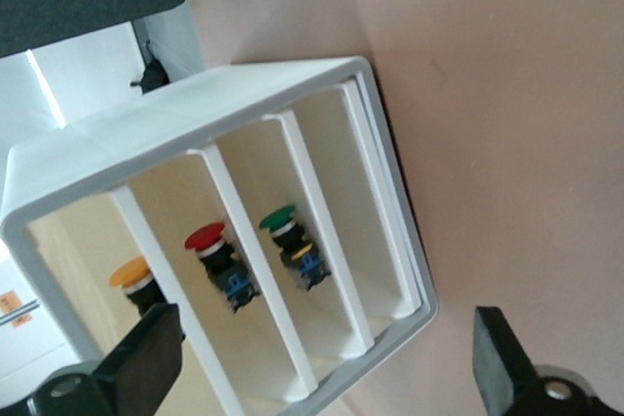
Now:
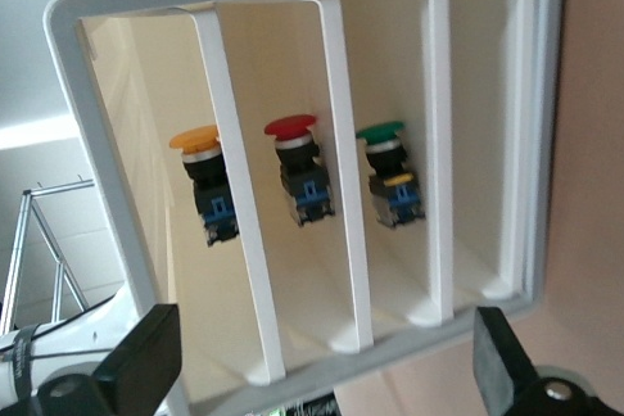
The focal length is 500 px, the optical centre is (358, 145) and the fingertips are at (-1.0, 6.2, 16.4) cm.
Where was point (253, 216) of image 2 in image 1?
[193, 318]
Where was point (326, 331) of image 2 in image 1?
[279, 389]
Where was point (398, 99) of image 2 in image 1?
[285, 189]
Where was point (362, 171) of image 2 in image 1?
[271, 254]
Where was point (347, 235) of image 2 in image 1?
[271, 309]
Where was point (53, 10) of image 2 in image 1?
[4, 223]
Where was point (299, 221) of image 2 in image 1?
[233, 308]
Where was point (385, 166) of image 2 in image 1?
[290, 243]
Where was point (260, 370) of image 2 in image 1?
out of view
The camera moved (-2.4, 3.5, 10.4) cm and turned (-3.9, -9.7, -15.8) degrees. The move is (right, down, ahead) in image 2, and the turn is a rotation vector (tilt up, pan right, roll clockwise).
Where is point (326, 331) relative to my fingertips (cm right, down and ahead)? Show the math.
Same point in image 1: (279, 389)
Lens distortion: small, but the shift is too small to rely on once the turn is undone
Depth by eye ≈ 36.7 cm
Right of the camera ≈ -2.3 cm
Down from the camera ≈ 13.8 cm
Offset = (right, down, depth) − fingertips = (-2.3, 13.8, 36.7) − (-1.0, 6.2, 16.4) = (-1.3, 7.6, 20.3) cm
If I closed now, would that point be between the fingertips? no
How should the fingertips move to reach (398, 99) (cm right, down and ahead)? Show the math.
Same point in image 1: (285, 189)
Lens distortion: small
With the camera's turn undone = (285, 189) rotated by (3.9, 9.7, 15.8) degrees = (365, 145)
Shift in y = 145 − 99 = 46 px
Pixels from centre = 145 − 145 = 0 px
Depth = (focal length × move down − pixels from centre × move ahead) ÷ shift = (500 × 3.5 − 0 × 10.4) ÷ 46 = (1750 − 0) ÷ 46 = 1750 ÷ 46 = 38.0 cm
Right of the camera = (x − centre x) × depth ÷ focal length = (398 − 358) × 38.0 ÷ 500 = 3.0 cm
Down from the camera = (y − centre y) × depth ÷ focal length = (99 − 145) × 38.0 ÷ 500 = -3.5 cm
Offset = (right, down, depth) − fingertips = (3.0, -3.5, 38.0) − (-1.0, 6.2, 16.4) = (4.0, -9.7, 21.6) cm
If I closed now, would that point be between the fingertips? no
